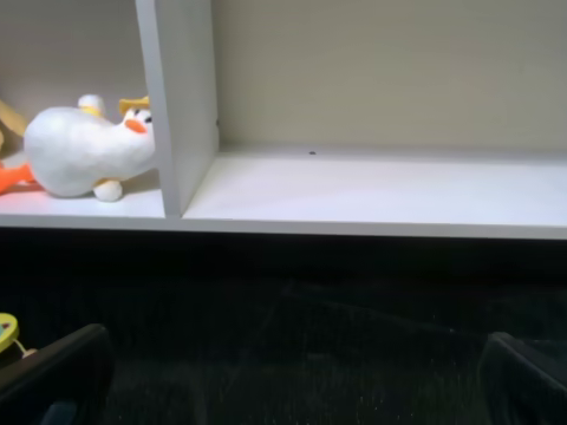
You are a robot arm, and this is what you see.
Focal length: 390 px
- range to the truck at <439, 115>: Not visible.
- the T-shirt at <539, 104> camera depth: Not found.
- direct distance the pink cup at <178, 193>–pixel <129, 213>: Not found.
